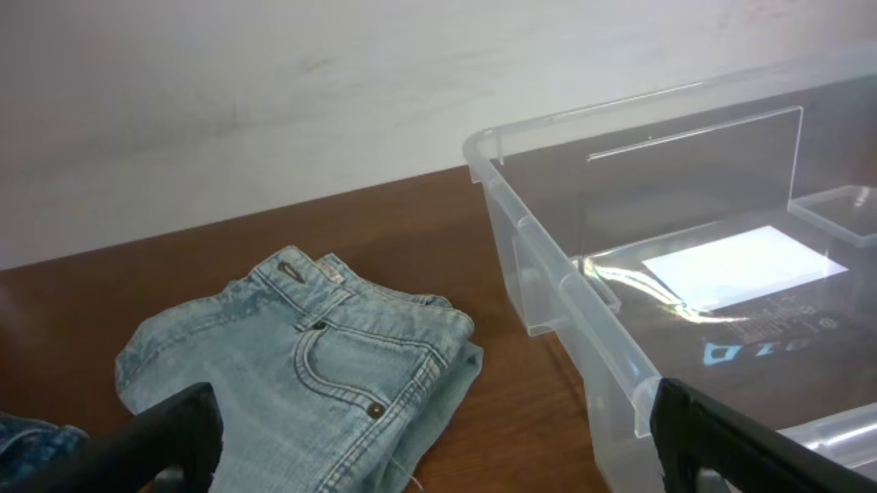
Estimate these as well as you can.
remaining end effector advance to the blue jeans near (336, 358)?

16.8 cm

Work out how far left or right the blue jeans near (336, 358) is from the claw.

Left: 7.1 cm

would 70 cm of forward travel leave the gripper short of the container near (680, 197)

No

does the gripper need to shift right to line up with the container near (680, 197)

Yes

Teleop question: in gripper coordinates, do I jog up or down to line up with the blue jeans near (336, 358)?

Down

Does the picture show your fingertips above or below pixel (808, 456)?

Above

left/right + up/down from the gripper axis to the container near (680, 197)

Right: 21.2 cm and down: 6.0 cm

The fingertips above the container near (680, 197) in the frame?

No

